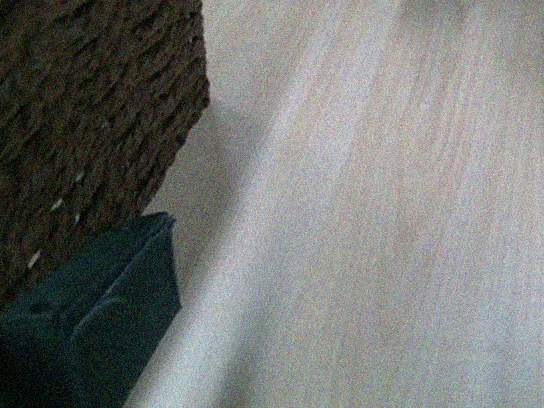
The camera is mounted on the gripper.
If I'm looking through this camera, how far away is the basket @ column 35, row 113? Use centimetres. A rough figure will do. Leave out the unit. 10
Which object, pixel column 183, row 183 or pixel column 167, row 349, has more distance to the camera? pixel column 183, row 183
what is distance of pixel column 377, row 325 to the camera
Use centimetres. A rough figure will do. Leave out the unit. 16
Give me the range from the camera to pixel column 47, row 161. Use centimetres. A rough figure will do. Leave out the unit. 11
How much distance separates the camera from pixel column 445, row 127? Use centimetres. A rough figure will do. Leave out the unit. 21
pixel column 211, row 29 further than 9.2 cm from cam Yep.
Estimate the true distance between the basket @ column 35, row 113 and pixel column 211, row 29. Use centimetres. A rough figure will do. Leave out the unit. 15
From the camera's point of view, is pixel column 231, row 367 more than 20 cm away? Nope.
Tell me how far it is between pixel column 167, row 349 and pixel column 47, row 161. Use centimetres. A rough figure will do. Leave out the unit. 8
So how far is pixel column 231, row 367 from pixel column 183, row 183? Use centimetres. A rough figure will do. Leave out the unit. 8
